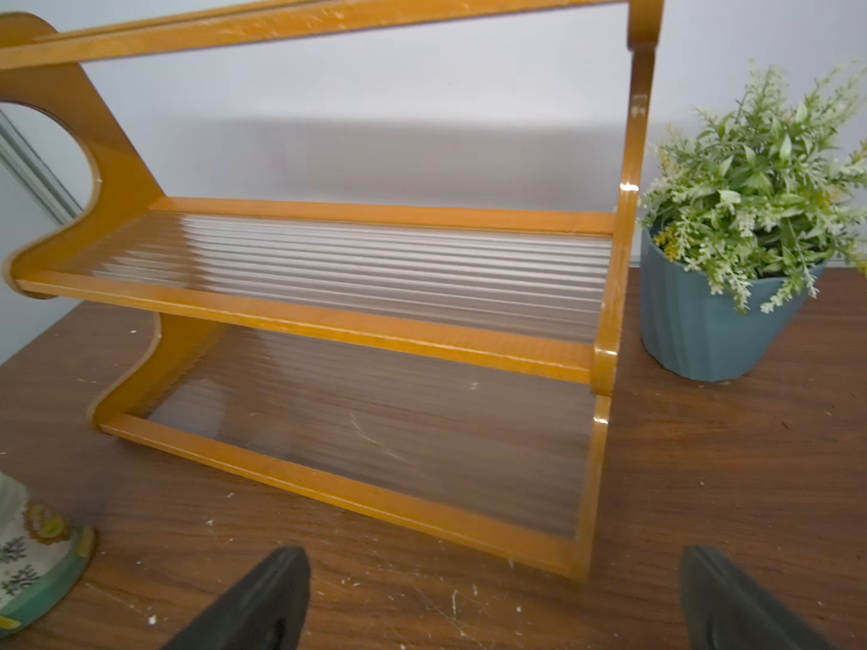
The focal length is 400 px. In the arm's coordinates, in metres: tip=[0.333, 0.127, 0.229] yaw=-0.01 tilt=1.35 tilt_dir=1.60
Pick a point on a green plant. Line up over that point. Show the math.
Green plant: pixel (751, 211)
Going straight down, the gripper lands: below the image
Error right in the image ≈ 0.172 m
Error up in the image ≈ 0.212 m
Image right, in the arm's axes = (cos(yaw), sin(yaw)) = (cos(-0.01), sin(-0.01)) = (1.000, -0.010)
Image up, in the arm's axes = (-sin(yaw), cos(yaw)) = (0.010, 1.000)
Move = error right × image right + error up × image up = 0.172 × (1.000, -0.010) + 0.212 × (0.010, 1.000) = (0.174, 0.210) m
Goal = tip + move = (0.333, 0.127) + (0.174, 0.210) = (0.507, 0.337) m
Length of the move = √(0.174² + 0.210²) = 0.273 m
Already lined up (within 0.02 m)? 0.273 ≥ 0.02, so no
